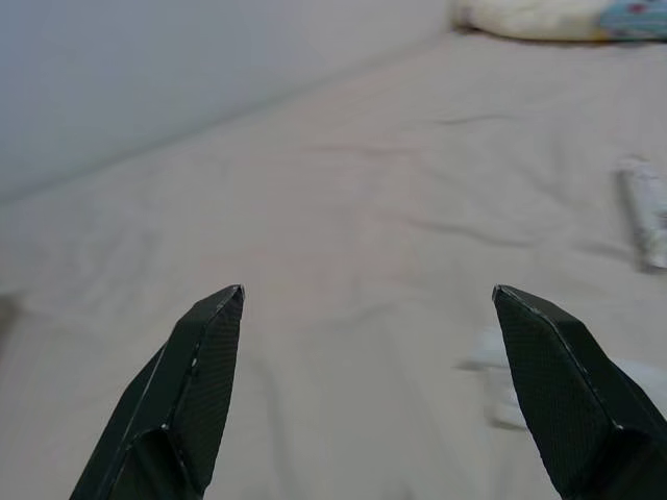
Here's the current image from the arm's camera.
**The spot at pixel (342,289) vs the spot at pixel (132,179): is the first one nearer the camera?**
yes

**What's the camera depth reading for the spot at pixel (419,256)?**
About 39.2 centimetres.

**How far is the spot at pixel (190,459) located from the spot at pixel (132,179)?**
About 82.9 centimetres apart.

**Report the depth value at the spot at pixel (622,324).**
27.9 centimetres, roughly.

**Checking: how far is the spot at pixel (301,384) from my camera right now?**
About 29.9 centimetres.

